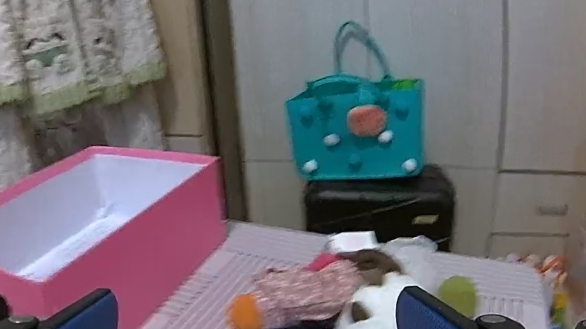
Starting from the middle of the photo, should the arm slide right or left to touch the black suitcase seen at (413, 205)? Right.
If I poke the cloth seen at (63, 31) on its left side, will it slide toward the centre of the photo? Yes.
